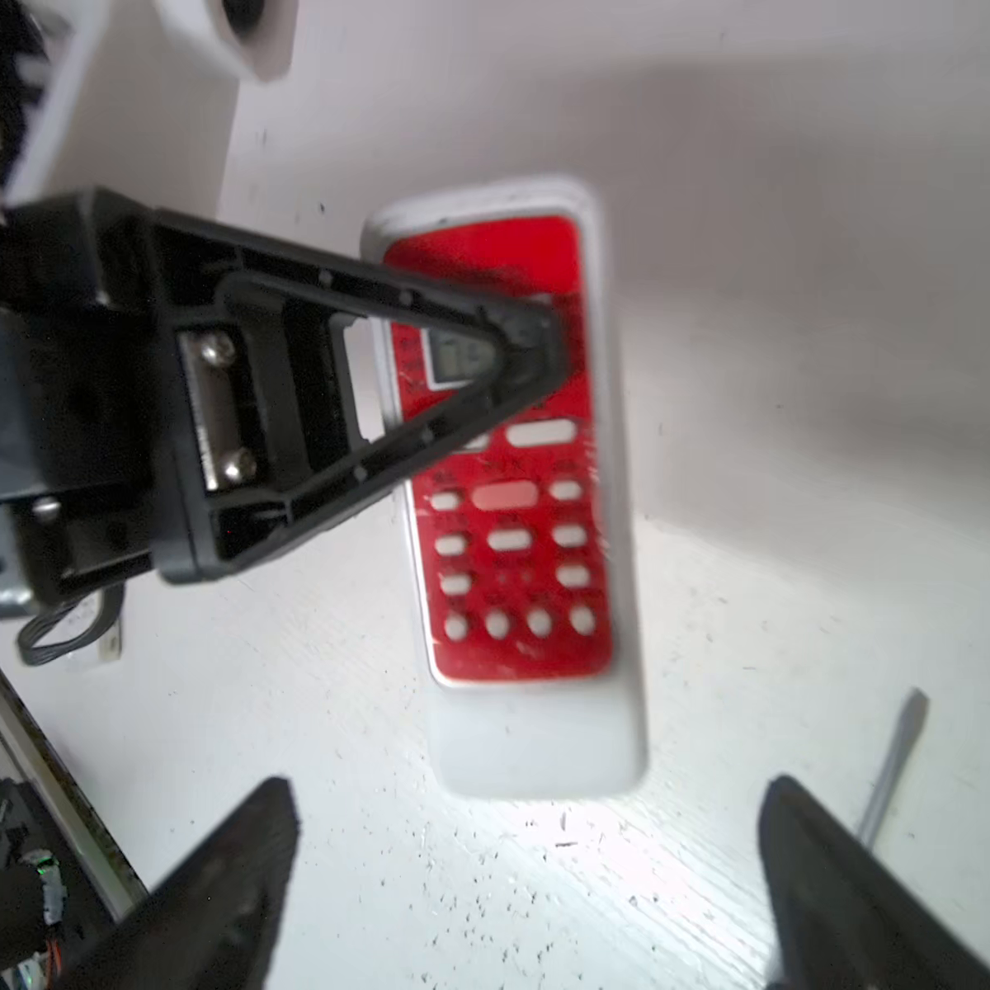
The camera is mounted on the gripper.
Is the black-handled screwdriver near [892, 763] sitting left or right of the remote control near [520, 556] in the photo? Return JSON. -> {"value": "right"}
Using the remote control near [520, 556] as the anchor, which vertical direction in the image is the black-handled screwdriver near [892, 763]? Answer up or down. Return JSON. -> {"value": "down"}
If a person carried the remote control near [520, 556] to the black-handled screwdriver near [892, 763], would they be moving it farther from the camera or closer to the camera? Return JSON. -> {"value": "farther"}
